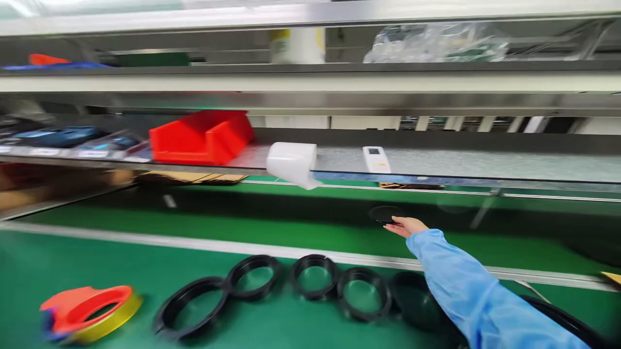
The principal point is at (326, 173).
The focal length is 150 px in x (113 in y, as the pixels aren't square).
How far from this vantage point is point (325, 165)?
412 millimetres

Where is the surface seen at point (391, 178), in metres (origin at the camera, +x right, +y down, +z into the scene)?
(0.150, 0.016, 0.360)

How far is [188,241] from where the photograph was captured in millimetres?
535

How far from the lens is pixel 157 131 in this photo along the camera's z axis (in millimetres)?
392

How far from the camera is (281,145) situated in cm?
36.6

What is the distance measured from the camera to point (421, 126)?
2.33m

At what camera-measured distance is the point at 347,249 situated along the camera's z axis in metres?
0.60

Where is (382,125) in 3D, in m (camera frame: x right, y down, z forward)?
(0.851, -0.974, 2.409)

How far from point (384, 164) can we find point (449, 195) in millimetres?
826

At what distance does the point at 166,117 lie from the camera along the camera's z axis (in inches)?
25.83

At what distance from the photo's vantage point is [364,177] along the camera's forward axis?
36.2 cm

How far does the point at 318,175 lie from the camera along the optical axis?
0.36 meters

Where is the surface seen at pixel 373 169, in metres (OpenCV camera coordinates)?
(0.109, -0.011, 0.368)
